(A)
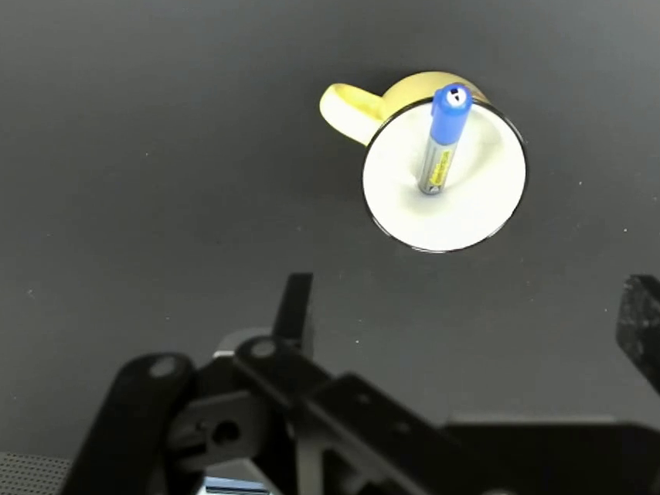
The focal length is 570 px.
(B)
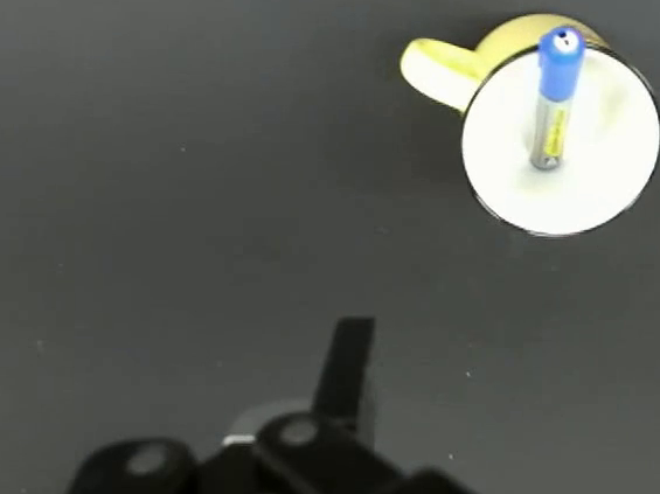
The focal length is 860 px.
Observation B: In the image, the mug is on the right.
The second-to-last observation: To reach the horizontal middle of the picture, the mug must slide left.
